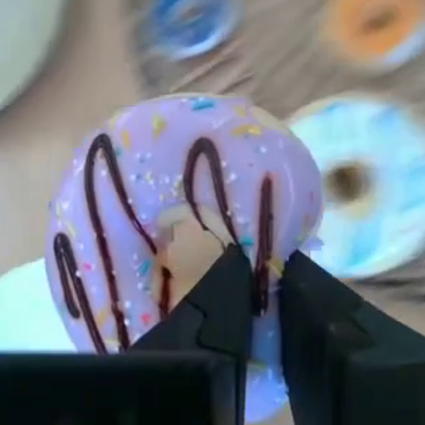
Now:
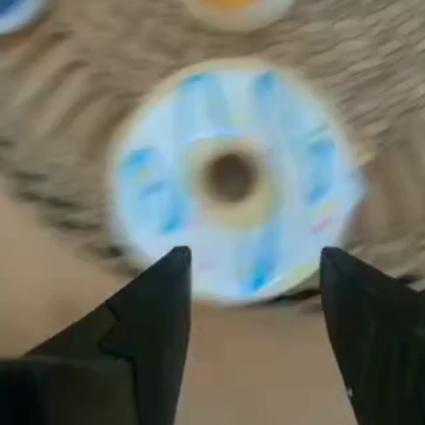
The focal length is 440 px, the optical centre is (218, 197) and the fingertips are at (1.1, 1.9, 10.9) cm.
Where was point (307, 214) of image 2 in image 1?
[398, 220]
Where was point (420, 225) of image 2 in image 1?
out of view
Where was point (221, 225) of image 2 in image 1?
[338, 215]
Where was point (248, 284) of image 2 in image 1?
[347, 260]
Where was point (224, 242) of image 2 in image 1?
[339, 227]
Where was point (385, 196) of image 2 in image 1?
out of view
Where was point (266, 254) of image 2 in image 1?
[361, 243]
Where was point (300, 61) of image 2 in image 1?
[419, 99]
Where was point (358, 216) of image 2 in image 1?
out of view
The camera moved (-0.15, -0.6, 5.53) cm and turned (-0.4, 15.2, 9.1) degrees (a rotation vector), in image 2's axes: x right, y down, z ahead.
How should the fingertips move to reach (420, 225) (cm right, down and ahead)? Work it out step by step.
Match in image 1: out of view, so can't triangulate
Estimated depth ≈ 15.0 cm
Right of the camera = (x - centre x) · depth / focal length = (420 - 218) · 15.0 / 440 = 6.9 cm
Down from the camera = (y - centre y) · depth / focal length = (225 - 197) · 15.0 / 440 = 1.0 cm
Offset = (right, down, depth) - fingertips = (6.9, 1.0, 15.0) - (1.1, 1.9, 10.9) = (5.8, -0.9, 4.1) cm
Is that point where the fingertips would close? no
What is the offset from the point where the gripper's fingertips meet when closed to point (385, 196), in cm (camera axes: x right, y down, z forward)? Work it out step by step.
Match in image 1: out of view, so can't triangulate
Estimated depth ≈ 15.3 cm
Right of the camera = (x - centre x) · depth / focal length = (385 - 218) · 15.3 / 440 = 5.8 cm
Down from the camera = (y - centre y) · depth / focal length = (196 - 197) · 15.3 / 440 = 0.0 cm
Offset = (right, down, depth) - fingertips = (5.8, 0.0, 15.3) - (1.1, 1.9, 10.9) = (4.7, -1.9, 4.4) cm
Is that point where the fingertips would close? no
